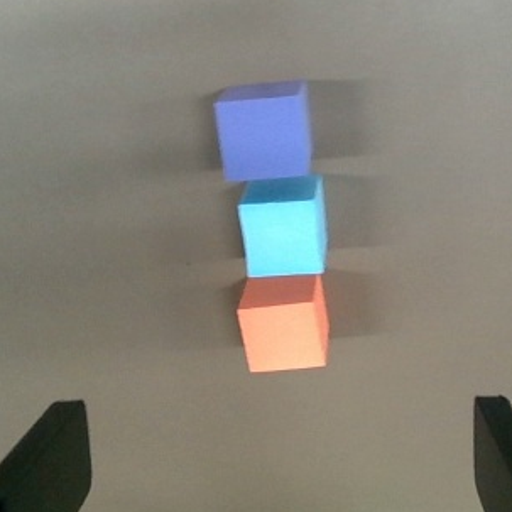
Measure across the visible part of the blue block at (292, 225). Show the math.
Real span ≈ 6.4 cm
Endpoints: (241, 230), (326, 223)
Span in the image = √((326 − 241)² + (230 − 223)²) = 85 px
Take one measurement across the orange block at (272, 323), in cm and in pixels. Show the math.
Real span ≈ 7.0 cm
Endpoints: (240, 325), (327, 321)
Span in the image = √((327 − 240)² + (325 − 321)²) = 87 px
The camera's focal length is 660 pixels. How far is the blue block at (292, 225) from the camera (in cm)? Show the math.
Depth = focal length × real span ÷ span in the image = 660 × 6.4 ÷ 85 = 49.7 cm
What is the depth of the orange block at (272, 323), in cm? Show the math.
Depth = focal length × real span ÷ span in the image = 660 × 7.0 ÷ 87 = 53.1 cm
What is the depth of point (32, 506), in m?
0.120
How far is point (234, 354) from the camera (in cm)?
60.5
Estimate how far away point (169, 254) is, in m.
0.574
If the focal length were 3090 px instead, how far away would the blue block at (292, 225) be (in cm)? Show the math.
Depth = focal length × real span ÷ span in the image = 3090 × 6.4 ÷ 85 = 232.7 cm
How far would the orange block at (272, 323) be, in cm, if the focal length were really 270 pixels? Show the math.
Depth = focal length × real span ÷ span in the image = 270 × 7.0 ÷ 87 = 21.7 cm
